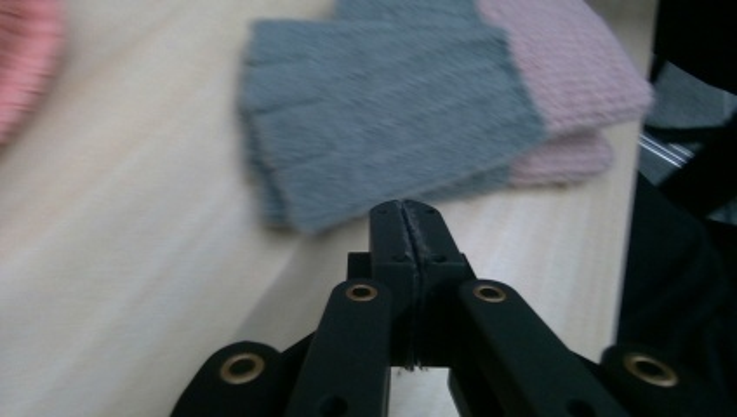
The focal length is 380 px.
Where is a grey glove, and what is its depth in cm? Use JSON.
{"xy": [383, 131], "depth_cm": 14.6}
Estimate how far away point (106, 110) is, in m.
0.138
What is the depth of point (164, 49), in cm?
15.5
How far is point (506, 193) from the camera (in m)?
0.164
